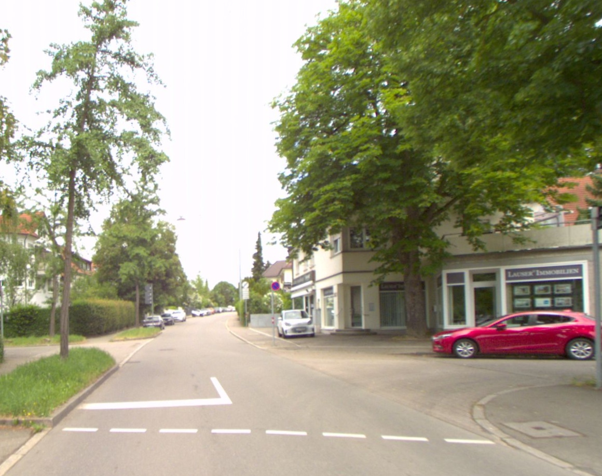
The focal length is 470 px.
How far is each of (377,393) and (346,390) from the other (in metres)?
0.69

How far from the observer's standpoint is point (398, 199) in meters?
19.1

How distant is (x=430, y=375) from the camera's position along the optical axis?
13772 millimetres

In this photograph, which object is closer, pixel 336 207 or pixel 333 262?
pixel 336 207

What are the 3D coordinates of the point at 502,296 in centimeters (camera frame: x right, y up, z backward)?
(757, -253, -2199)

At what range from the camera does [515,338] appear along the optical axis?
1603 cm

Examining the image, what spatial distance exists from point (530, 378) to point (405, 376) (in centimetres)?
269

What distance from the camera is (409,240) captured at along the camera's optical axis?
21.3 meters

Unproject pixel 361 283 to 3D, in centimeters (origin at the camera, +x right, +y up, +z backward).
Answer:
(281, -243, -2641)

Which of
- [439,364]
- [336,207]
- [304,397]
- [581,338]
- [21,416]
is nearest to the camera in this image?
[21,416]

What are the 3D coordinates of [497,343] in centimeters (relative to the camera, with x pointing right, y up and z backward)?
(549, -327, -1603)

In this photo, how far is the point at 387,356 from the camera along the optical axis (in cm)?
1935

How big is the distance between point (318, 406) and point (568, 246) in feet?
50.2

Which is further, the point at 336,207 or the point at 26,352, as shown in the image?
the point at 26,352

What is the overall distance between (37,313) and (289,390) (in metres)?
26.3

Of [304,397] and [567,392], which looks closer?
[304,397]

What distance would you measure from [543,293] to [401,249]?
524 cm

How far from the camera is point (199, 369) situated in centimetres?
1456

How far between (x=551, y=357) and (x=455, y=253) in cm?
708

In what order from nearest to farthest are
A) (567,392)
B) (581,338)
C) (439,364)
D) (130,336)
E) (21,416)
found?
(21,416) < (567,392) < (581,338) < (439,364) < (130,336)

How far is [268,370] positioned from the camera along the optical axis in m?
14.6

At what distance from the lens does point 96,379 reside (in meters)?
10.4

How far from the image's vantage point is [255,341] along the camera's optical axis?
28.2 m
